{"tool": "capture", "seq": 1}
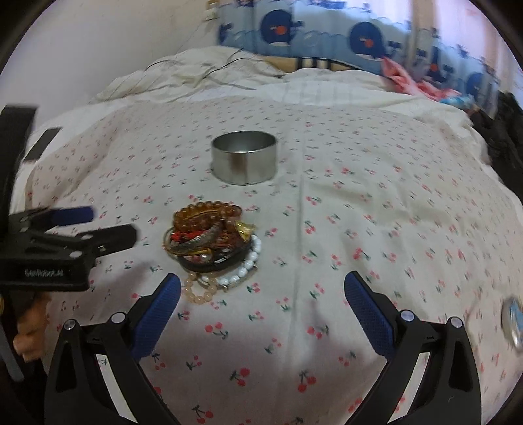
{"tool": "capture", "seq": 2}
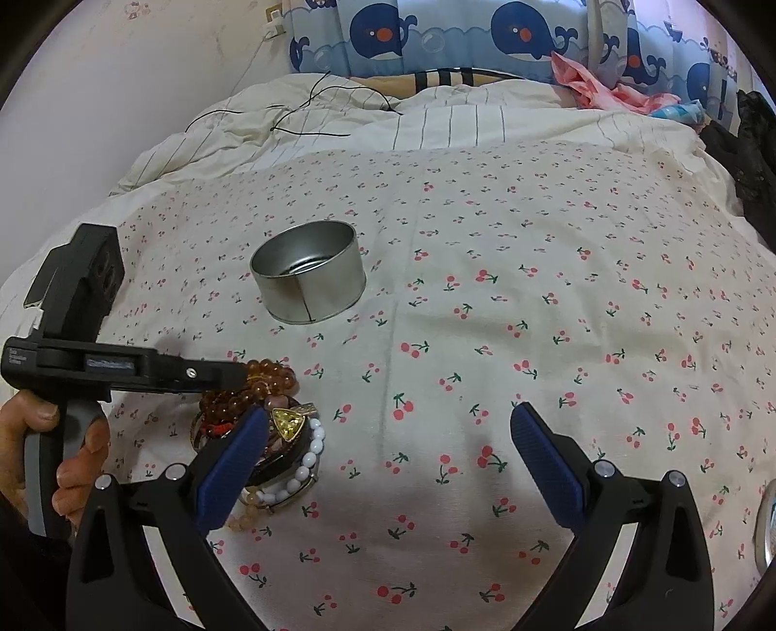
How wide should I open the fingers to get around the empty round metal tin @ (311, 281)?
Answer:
0.089 meters.
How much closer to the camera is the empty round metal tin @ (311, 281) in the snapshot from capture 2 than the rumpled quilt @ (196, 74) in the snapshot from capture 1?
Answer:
0.451 meters.
